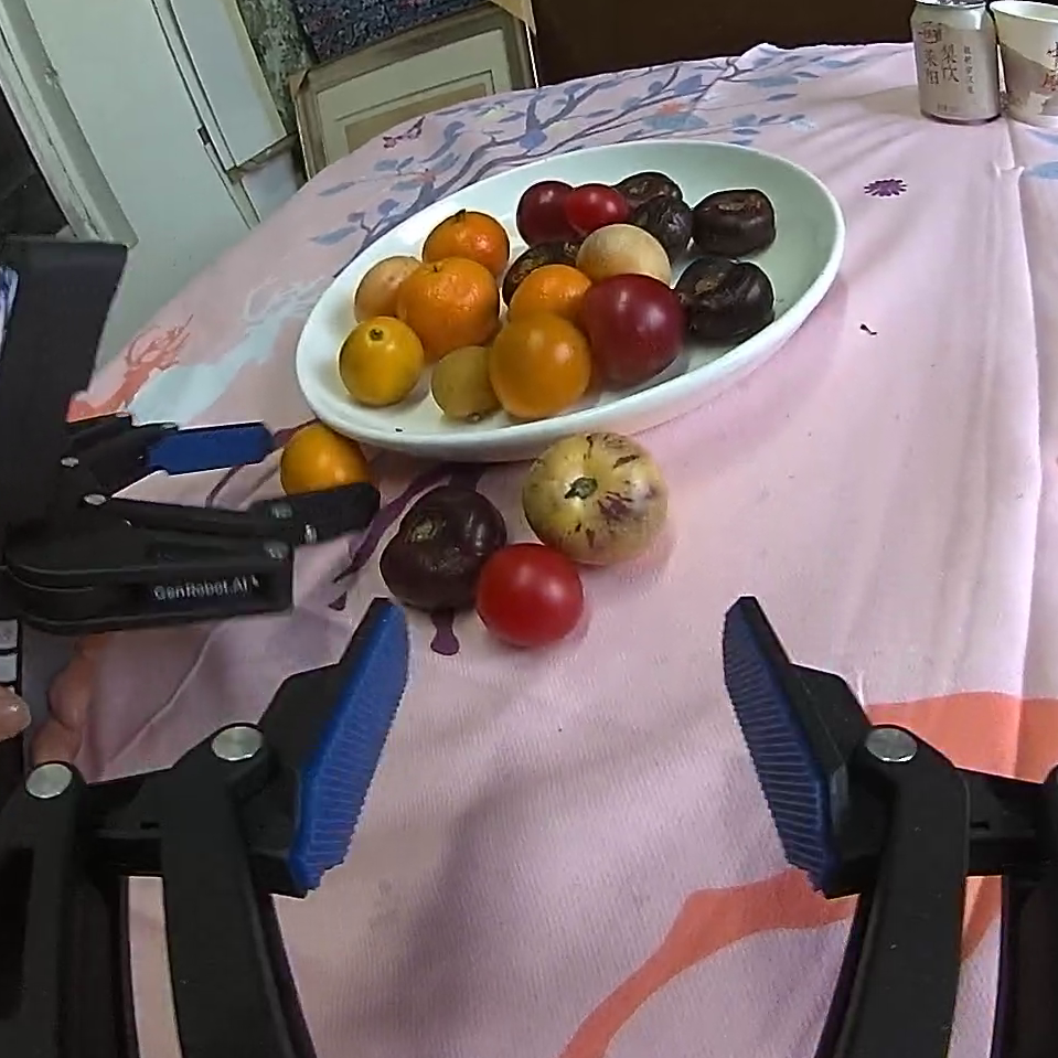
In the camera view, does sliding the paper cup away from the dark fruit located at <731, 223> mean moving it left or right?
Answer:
right
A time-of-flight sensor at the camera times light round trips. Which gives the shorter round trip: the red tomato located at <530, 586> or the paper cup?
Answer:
the red tomato
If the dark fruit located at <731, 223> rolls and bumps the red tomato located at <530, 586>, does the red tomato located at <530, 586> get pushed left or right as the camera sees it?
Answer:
left
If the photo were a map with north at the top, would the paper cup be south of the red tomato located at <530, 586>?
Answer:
no
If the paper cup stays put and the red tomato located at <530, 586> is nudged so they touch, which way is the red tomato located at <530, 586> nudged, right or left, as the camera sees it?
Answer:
right
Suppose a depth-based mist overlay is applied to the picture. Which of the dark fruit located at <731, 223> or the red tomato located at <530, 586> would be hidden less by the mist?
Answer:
the red tomato
